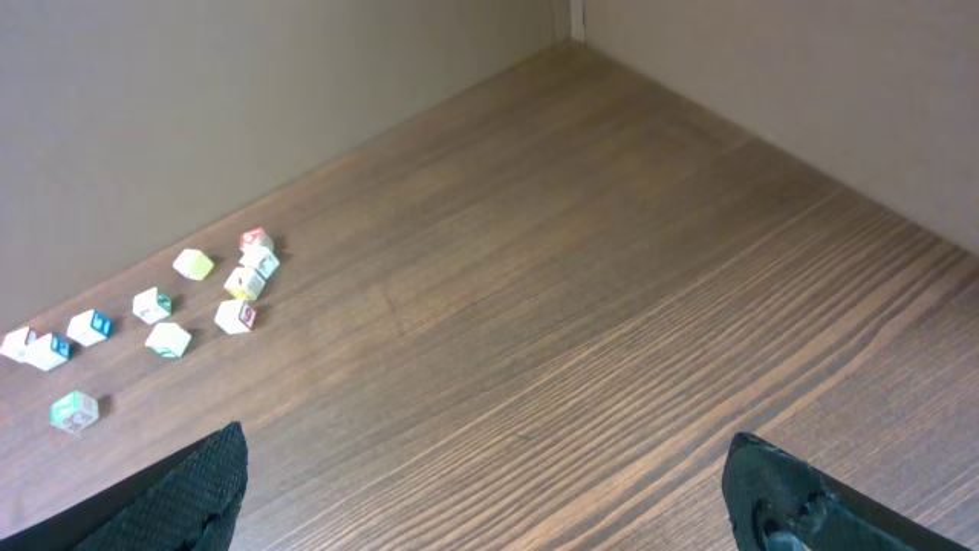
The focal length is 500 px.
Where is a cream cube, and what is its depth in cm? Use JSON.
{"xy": [169, 342], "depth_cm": 58.8}
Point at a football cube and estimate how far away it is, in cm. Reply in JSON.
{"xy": [89, 326], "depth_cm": 63.3}
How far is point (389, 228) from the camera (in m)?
0.654
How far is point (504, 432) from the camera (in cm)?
45.3
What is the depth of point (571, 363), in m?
0.478
